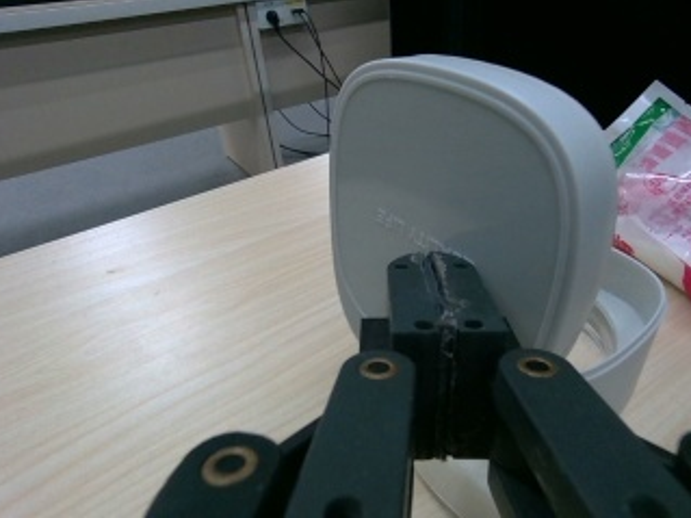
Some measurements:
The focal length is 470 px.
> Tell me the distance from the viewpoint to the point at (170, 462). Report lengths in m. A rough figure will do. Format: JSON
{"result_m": 0.23}
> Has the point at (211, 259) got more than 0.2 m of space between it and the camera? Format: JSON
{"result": true}
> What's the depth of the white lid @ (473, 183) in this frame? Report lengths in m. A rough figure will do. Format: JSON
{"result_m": 0.10}
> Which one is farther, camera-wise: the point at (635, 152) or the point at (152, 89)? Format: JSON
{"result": "point at (152, 89)"}
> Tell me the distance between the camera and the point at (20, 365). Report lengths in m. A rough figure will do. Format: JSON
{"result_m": 0.30}
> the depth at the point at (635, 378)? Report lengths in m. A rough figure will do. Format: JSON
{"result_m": 0.14}
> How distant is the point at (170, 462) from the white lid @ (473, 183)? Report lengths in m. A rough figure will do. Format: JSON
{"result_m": 0.21}
